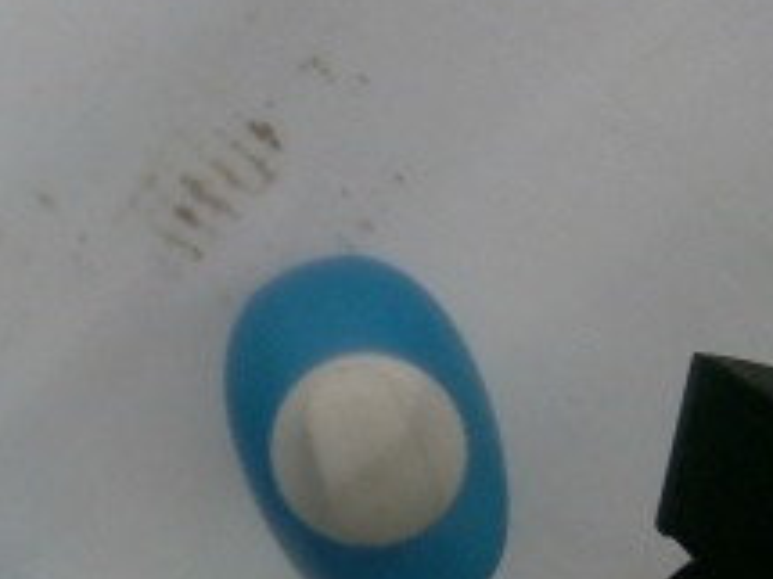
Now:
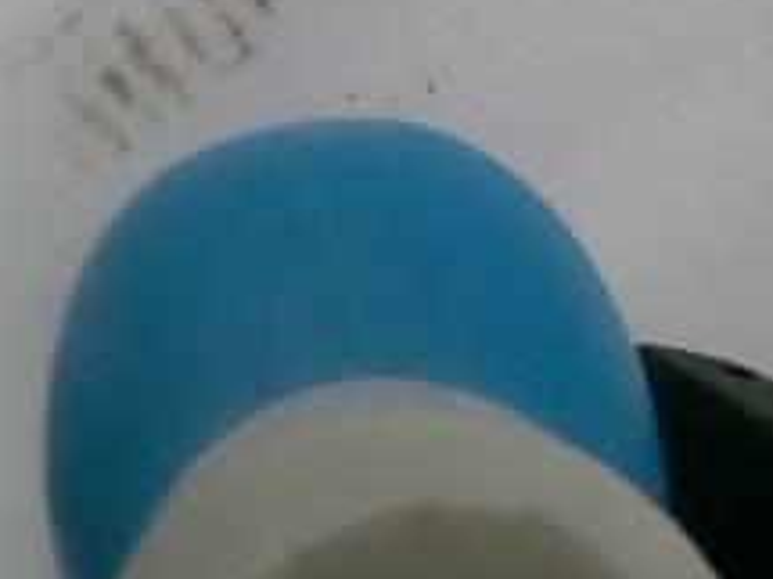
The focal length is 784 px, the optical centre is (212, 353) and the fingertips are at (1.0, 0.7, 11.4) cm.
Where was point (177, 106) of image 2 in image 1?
[229, 221]
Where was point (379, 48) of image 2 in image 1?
[358, 158]
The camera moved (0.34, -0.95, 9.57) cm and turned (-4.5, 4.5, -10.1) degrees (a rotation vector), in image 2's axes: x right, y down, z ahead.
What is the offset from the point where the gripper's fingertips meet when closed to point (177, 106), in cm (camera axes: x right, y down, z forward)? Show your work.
Same point in image 1: (229, 221)
Lens distortion: small
Corrected for the turn = (229, 221) rotated by (4.5, -4.5, 10.1) degrees = (196, 157)
Shift in y = 157 - 106 = 51 px
Pixels from centre = 157 - 353 = -196 px
Depth = (focal length * move down - pixels from centre * move ahead) / shift = (784 * (-0.95) - (-196) * 9.57) / 51 = (-744.8 - (-1875.72)) / 51 = 1130.92 / 51 = 22.2 cm
Right of the camera = (x - centre x) * depth / focal length = (177 - 212) * 22.2 / 784 = -1.0 cm
Down from the camera = (y - centre y) * depth / focal length = (106 - 353) * 22.2 / 784 = -7.0 cm
From the fingertips = (right, down, depth) - fingertips = (-1.0, -7.0, 22.2) - (1.0, 0.7, 11.4) = (-2.0, -7.7, 10.8) cm
Between the fingers? no
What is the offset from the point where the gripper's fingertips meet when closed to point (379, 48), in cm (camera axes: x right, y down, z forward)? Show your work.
Same point in image 1: (358, 158)
Lens distortion: small
Corrected for the turn = (358, 158) rotated by (4.5, -4.5, 10.1) degrees = (335, 118)
Shift in y = 118 - 48 = 70 px
Pixels from centre = 118 - 353 = -235 px
Depth = (focal length * move down - pixels from centre * move ahead) / shift = (784 * (-0.95) - (-235) * 9.57) / 70 = (-744.8 - (-2248.95)) / 70 = 1504.15 / 70 = 21.5 cm
Right of the camera = (x - centre x) * depth / focal length = (379 - 212) * 21.5 / 784 = 4.6 cm
Down from the camera = (y - centre y) * depth / focal length = (48 - 353) * 21.5 / 784 = -8.4 cm
From the fingertips = (right, down, depth) - fingertips = (4.6, -8.4, 21.5) - (1.0, 0.7, 11.4) = (3.6, -9.1, 10.1) cm
Between the fingers? no
